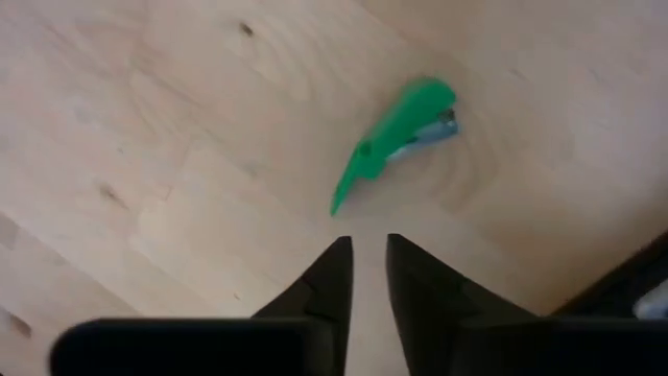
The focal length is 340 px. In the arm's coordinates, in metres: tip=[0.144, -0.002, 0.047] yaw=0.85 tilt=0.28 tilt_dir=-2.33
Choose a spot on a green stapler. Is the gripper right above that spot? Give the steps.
Green stapler: pixel (395, 140)
Spot straight below the gripper: (390, 193)
Gap right in the image ~ 0.002 m
Gap up in the image ~ 0.025 m
Image right, in the arm's axes = (cos(yaw), sin(yaw)) = (cos(0.85), sin(0.85)) = (0.660, 0.751)
Image up, in the arm's axes = (-sin(yaw), cos(yaw)) = (-0.751, 0.660)
Move = gap right * image right + gap up * image up = 0.002 * (0.660, 0.751) + 0.025 * (-0.751, 0.660) = (-0.017, 0.018) m
Target = tip + move = (0.144, -0.002) + (-0.017, 0.018) = (0.127, 0.016) m
Distance to move = sqrt((-0.017)**2 + 0.018**2) = 0.025 m
Lined up (within 0.02 m)? 0.025 >= 0.02, so no
